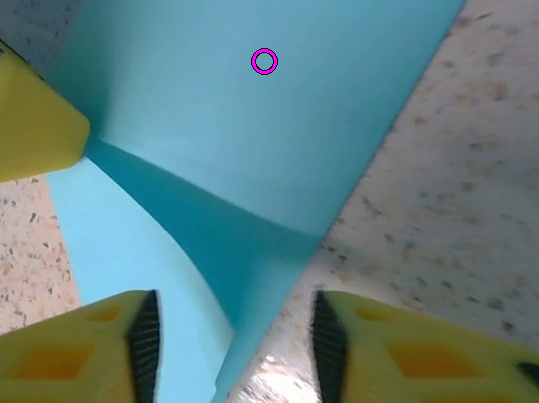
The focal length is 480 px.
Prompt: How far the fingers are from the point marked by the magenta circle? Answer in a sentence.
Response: The distance from the fingertips to the point marked by the magenta circle is 8.1 cm.

